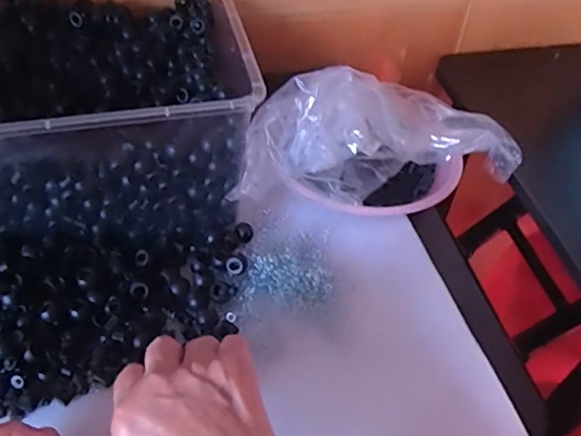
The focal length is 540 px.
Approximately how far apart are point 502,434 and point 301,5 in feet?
1.693

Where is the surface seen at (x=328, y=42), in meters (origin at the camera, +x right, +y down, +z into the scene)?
(0.048, -0.220, 0.702)

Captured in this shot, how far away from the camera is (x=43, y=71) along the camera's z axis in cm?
51.3

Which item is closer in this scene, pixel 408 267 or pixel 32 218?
pixel 32 218

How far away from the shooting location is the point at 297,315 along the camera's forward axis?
43.0cm

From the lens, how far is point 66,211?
0.421 meters

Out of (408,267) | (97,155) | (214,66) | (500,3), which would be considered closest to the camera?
(97,155)

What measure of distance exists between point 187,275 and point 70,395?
12.6 cm

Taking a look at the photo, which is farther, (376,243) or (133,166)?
(376,243)

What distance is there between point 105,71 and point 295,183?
0.787 feet

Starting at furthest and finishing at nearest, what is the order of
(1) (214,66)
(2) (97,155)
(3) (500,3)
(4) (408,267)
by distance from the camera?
(3) (500,3) > (1) (214,66) > (4) (408,267) > (2) (97,155)

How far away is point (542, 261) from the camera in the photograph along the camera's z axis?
685mm

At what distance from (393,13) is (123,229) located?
1.473 feet

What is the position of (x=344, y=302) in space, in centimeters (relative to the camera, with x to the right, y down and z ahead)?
(4.3, 6.9, 44.2)

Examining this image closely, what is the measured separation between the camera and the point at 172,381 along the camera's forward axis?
0.970ft

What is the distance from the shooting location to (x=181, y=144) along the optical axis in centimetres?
40.9

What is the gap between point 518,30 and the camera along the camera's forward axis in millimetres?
742

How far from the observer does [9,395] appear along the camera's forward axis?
36.7 cm

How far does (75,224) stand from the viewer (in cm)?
43.0

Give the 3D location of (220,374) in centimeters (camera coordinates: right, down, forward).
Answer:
(-3.9, 8.8, 30.0)

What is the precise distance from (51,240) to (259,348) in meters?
0.186

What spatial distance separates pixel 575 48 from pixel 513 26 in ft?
0.291

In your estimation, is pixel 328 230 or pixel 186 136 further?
pixel 328 230
